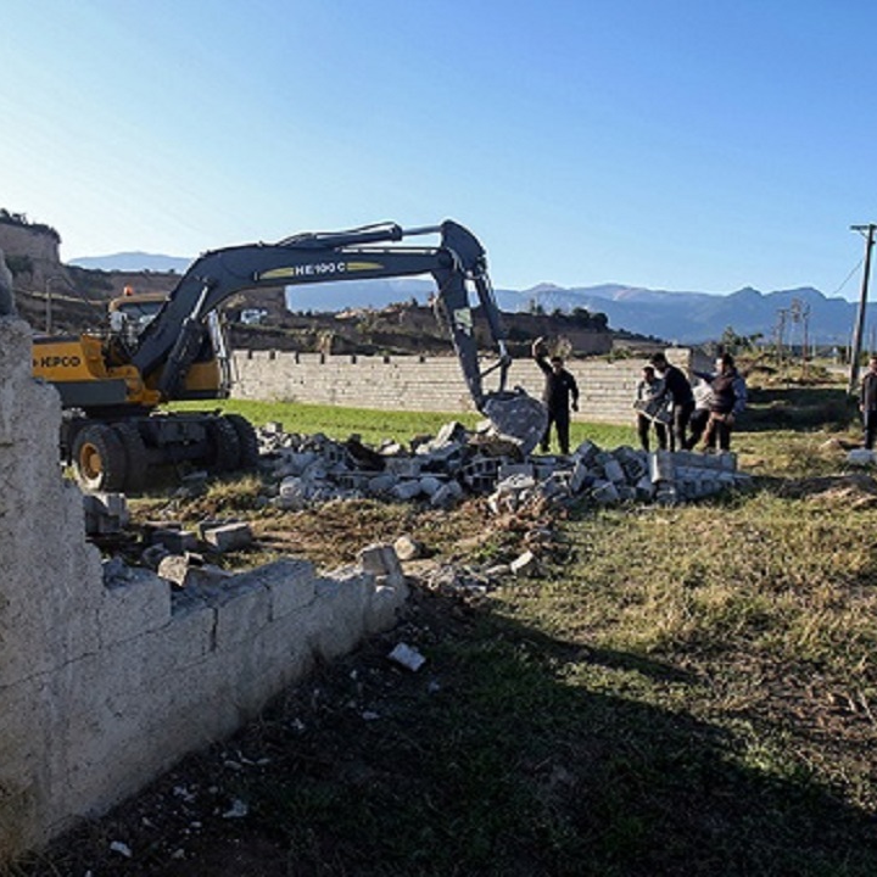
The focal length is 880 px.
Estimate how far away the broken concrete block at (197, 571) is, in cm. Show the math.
Edges: (160, 561), (218, 585)
True span ≈ 34.7 cm
Span in pixels = sqrt((218 - 160)^2 + (585 - 561)^2) = 63 px
Depth = focal length * true span / span in pixels = 880 * 34.7 / 63 = 484.7 cm
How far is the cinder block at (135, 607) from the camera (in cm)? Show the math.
Edges: (131, 569), (131, 639)
True span ≈ 26.7 cm
Span in pixels = 639 - 569 = 70 px
Depth = focal length * true span / span in pixels = 880 * 26.7 / 70 = 335.7 cm
